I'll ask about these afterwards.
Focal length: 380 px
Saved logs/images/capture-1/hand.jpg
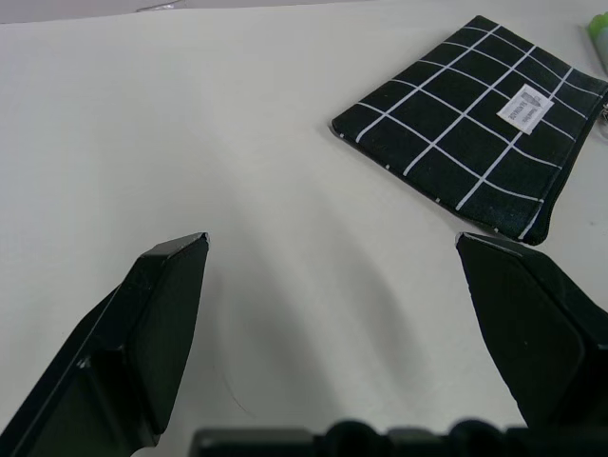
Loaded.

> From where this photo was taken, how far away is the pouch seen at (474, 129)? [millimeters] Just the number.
238
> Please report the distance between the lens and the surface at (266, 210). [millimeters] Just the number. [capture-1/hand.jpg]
182
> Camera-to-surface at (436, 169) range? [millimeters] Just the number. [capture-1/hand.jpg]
215
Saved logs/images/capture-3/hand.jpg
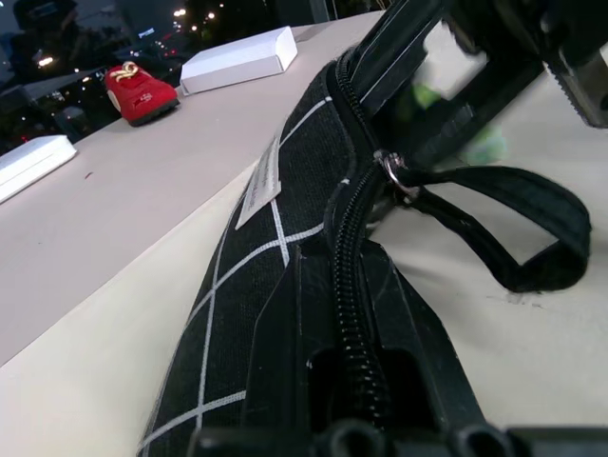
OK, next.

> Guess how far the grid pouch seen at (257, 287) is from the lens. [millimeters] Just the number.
112
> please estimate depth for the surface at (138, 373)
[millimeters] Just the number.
163
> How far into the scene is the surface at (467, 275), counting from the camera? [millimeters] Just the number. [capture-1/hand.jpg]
98
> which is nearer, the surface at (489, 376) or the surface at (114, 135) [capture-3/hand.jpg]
surface at (489, 376)
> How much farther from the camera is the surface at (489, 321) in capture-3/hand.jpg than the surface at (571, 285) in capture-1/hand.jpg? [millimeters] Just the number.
59
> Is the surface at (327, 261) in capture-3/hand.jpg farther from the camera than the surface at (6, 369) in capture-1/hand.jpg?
no
